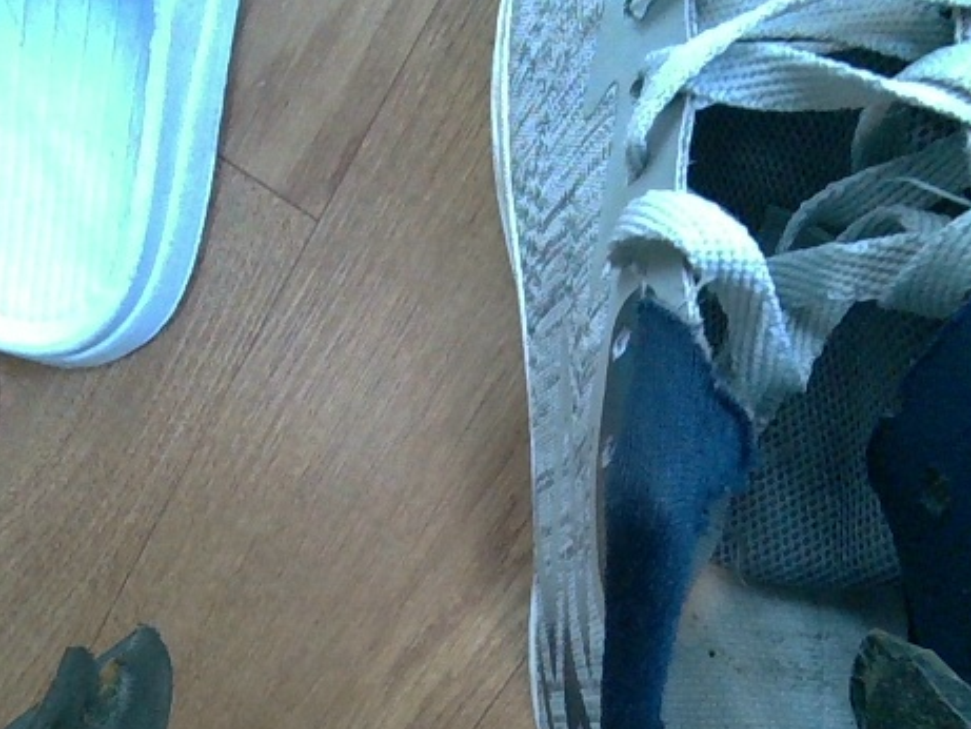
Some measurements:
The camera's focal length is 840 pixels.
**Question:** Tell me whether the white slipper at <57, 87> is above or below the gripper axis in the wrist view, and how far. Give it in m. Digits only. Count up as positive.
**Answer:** 0.050

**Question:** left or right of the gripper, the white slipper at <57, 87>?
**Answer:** left

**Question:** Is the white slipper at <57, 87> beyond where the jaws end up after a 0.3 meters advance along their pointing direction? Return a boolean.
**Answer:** false

